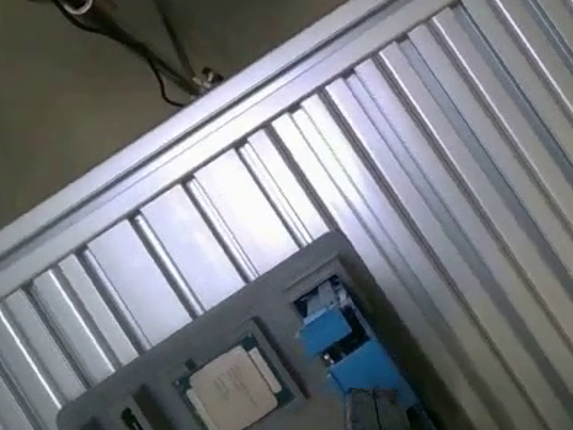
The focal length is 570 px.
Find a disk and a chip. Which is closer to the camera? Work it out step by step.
Disk: at (333, 330), depth: about 18.6 cm
Chip: at (233, 390), depth: about 32.5 cm
Compare the depths: 18.6 < 32.5
Closer: disk
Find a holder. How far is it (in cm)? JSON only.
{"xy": [277, 284], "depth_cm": 34.3}
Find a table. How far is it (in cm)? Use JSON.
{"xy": [563, 119], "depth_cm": 35.3}
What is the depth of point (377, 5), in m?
0.357
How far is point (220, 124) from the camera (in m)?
0.357
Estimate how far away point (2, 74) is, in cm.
120.6
